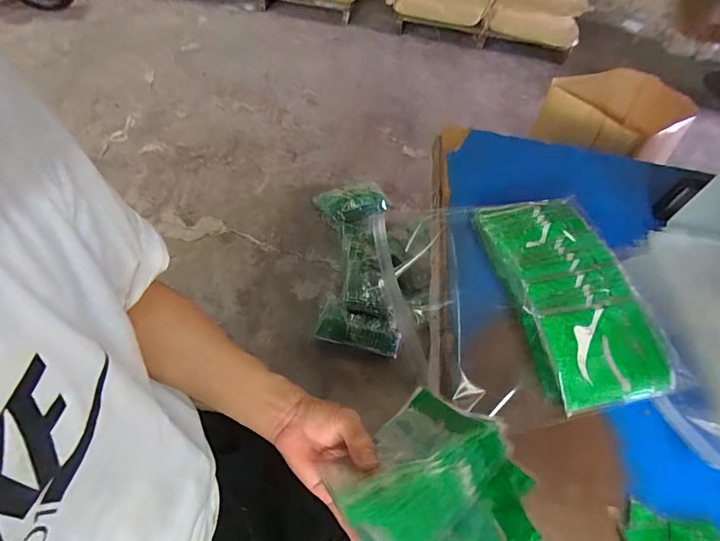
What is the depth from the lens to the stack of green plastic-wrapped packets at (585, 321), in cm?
51.3
